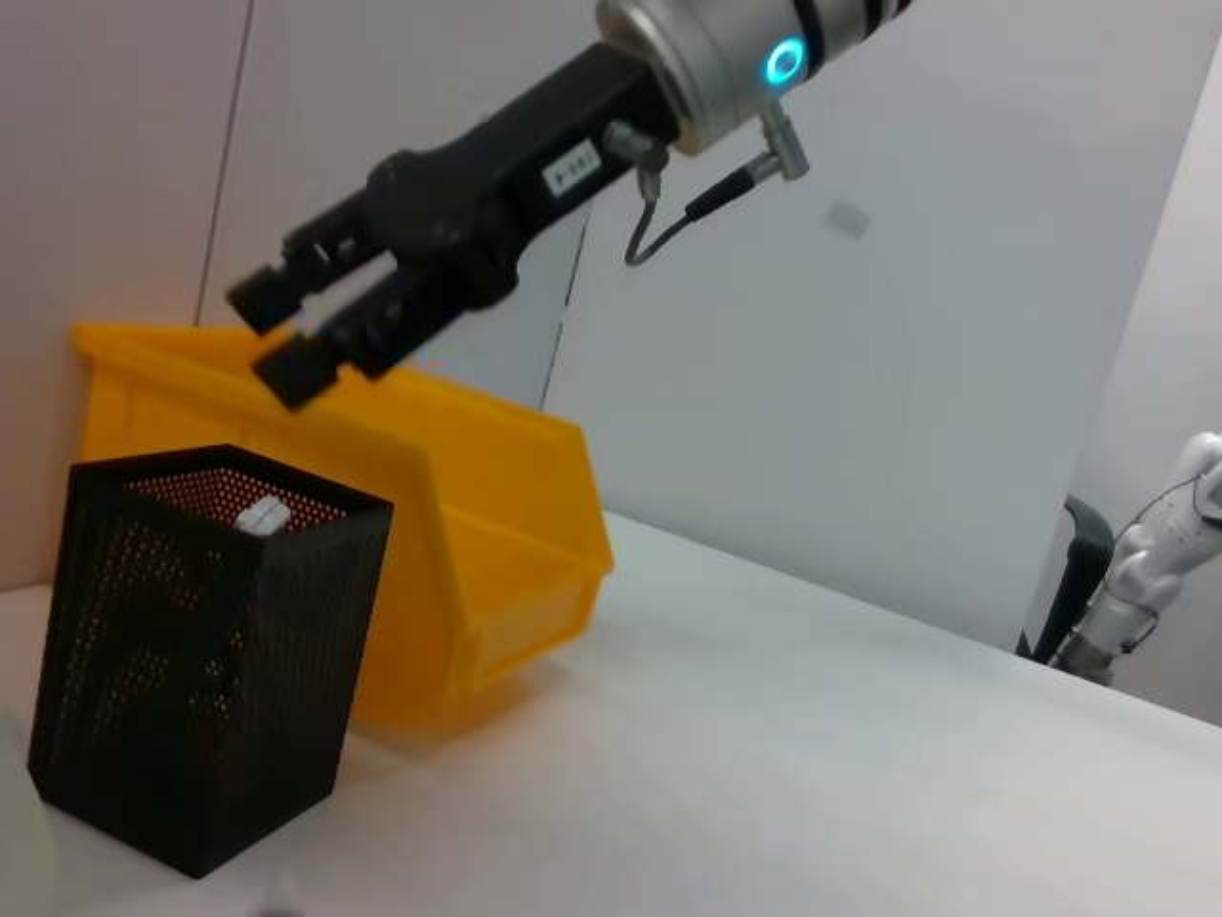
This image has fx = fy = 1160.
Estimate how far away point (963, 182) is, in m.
0.838
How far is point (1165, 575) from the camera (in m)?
1.871
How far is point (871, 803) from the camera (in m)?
0.524
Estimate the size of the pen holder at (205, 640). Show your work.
True size: about 13.7 cm
Edges: (155, 857), (240, 449)
Size in the image = sqrt((240 - 155)^2 + (857 - 449)^2) = 417 px
